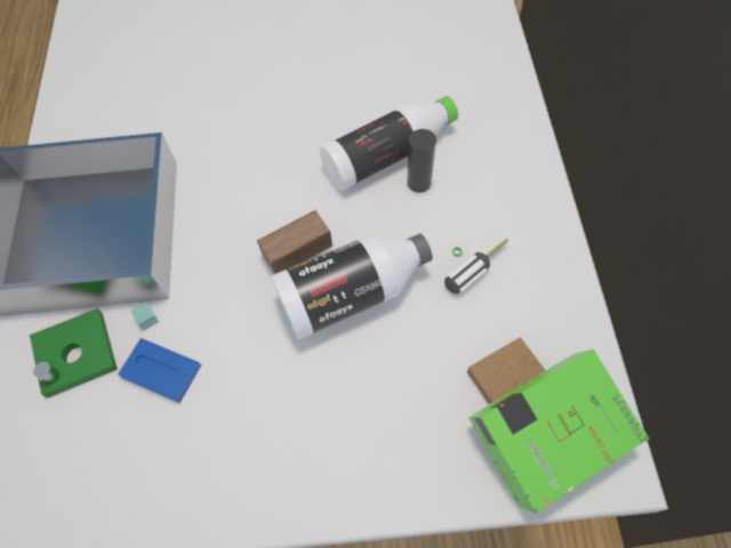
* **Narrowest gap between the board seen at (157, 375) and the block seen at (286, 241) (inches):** 4.5
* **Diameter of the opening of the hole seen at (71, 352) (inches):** 0.8
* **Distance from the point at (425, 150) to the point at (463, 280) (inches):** 5.3
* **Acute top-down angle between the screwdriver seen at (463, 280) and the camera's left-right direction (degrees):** 41
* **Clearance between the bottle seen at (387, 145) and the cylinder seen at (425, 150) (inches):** 0.4
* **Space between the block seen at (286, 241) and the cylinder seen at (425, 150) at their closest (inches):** 4.2
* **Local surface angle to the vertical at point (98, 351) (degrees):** 90
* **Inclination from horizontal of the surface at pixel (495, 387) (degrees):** 0
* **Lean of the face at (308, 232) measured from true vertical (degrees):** 90
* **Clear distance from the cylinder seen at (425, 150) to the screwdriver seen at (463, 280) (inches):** 3.8
